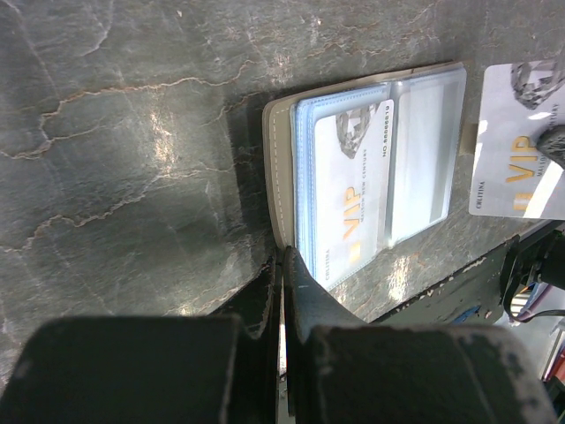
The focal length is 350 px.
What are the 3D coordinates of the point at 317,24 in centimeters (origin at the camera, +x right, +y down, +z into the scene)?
(1.2, -7.7, 14.0)

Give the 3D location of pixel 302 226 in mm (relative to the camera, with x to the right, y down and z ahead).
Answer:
(6, 6, 151)

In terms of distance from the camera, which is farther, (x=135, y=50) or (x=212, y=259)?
(x=212, y=259)

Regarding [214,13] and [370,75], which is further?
[370,75]

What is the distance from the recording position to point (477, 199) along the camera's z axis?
0.200m

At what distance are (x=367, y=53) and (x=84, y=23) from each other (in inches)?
4.61

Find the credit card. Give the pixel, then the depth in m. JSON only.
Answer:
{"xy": [521, 150], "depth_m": 0.177}

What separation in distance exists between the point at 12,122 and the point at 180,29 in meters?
0.056

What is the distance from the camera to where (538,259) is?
0.414 meters

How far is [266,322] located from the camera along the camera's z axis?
0.075 m

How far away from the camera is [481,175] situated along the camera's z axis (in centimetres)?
19.2

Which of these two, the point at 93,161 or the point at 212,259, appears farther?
the point at 212,259

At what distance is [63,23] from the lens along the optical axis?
92mm

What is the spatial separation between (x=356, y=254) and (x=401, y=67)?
3.96 inches

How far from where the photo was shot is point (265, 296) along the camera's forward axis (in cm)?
9.3

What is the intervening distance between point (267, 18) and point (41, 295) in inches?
4.83

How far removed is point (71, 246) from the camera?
111 mm

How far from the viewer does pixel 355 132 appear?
0.502 feet
